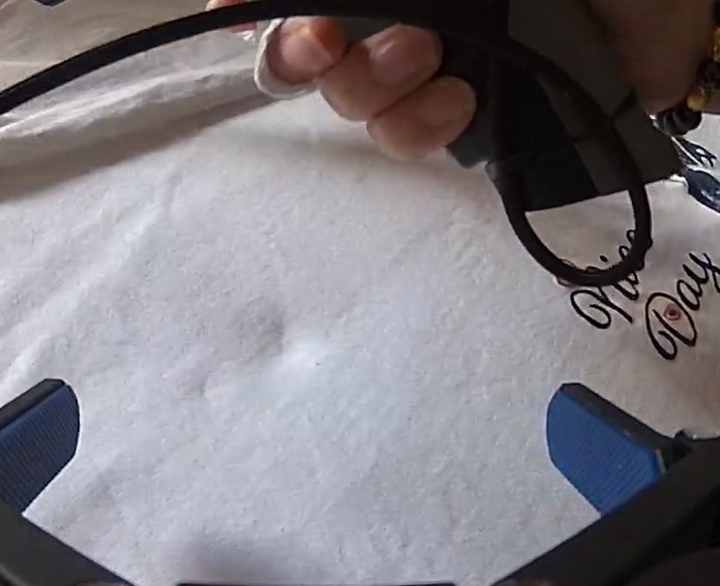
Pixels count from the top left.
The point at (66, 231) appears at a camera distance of 21.3 centimetres.
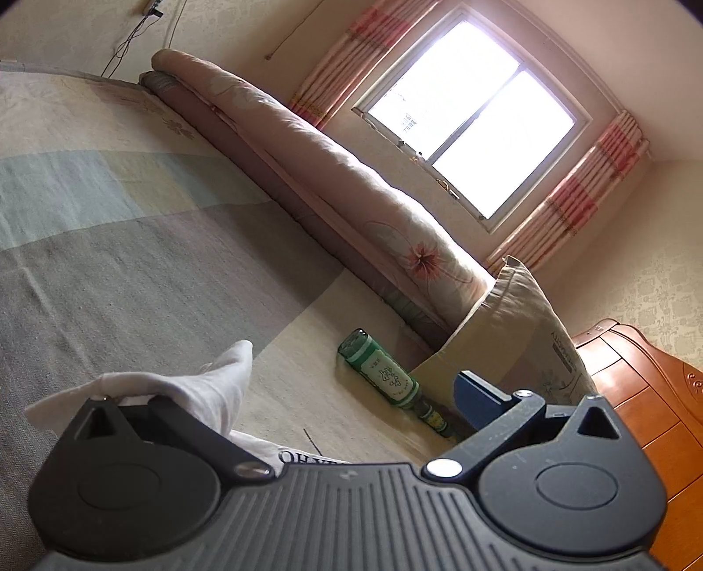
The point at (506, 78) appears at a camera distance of 190.9 centimetres.
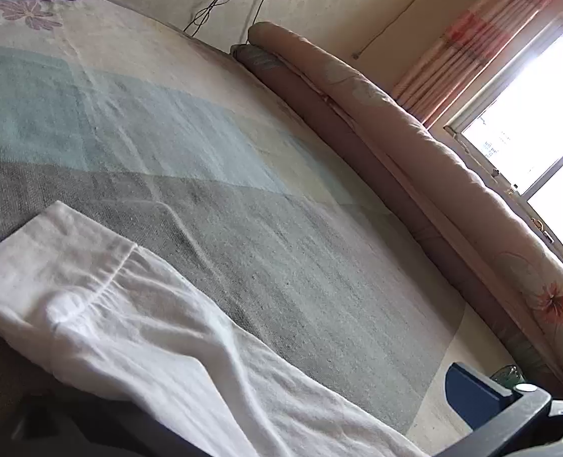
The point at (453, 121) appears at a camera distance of 228.7 centimetres.
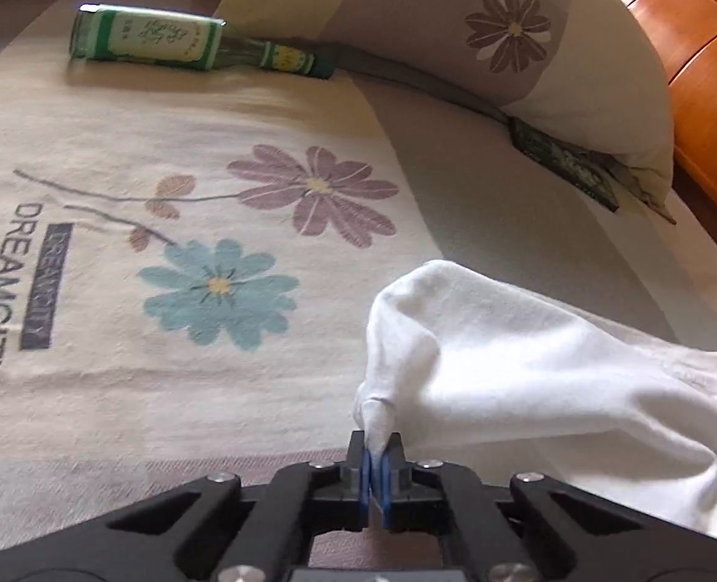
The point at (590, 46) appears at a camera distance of 45.7 centimetres.
